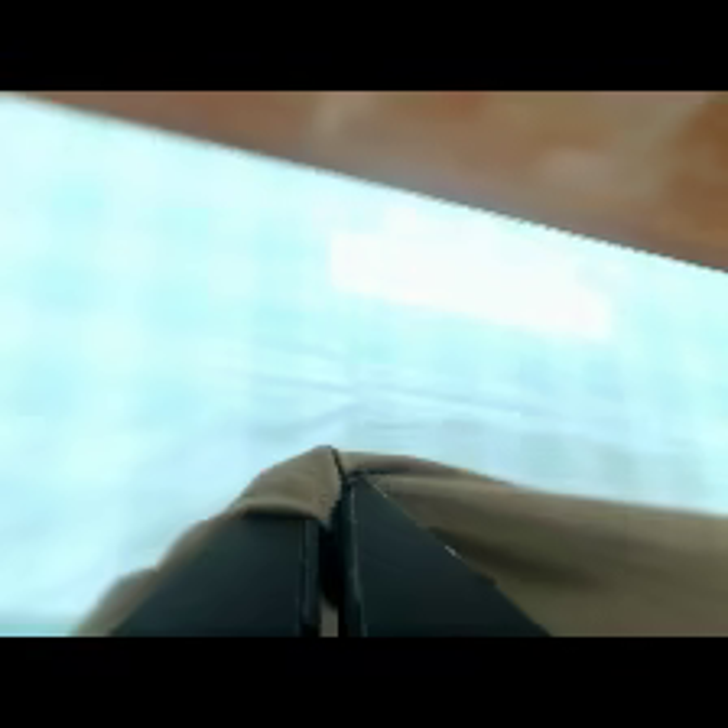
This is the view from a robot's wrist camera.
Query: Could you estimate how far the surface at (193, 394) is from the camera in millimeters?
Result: 521 mm.
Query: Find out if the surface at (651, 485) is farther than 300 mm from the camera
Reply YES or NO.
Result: YES.
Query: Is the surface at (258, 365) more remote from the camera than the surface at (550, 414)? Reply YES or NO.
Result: NO.
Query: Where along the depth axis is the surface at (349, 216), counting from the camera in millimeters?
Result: 644 mm.
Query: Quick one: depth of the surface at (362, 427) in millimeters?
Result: 561 mm.
